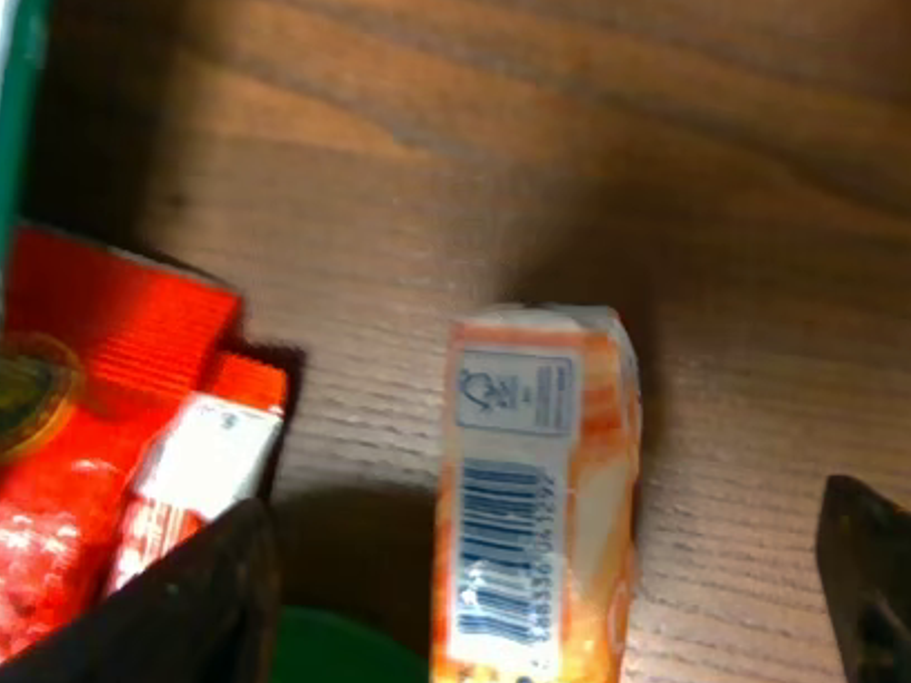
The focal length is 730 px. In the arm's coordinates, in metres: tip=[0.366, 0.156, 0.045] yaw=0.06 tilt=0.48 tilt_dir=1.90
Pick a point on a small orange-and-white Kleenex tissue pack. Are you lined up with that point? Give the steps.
Small orange-and-white Kleenex tissue pack: pixel (532, 585)
Where the gripper would land: (531, 546)
Gap right in the image ≈ 0.000 m
Gap up in the image ≈ -0.005 m
Image right, in the arm's axes = (cos(yaw), sin(yaw)) = (cos(0.06), sin(0.06)) = (0.998, 0.060)
Image up, in the arm's axes = (-sin(yaw), cos(yaw)) = (-0.060, 0.998)
Move = gap right × image right + gap up × image up = 0.000 × (0.998, 0.060) + (-0.005) × (-0.060, 0.998) = (0.000, -0.005) m
Target = tip + move = (0.366, 0.156) + (0.000, -0.005) = (0.366, 0.151) m
Length of the move = √(0.000² + (-0.005)²) = 0.005 m
Lined up (within 0.02 m)? 0.005 < 0.02, so yes
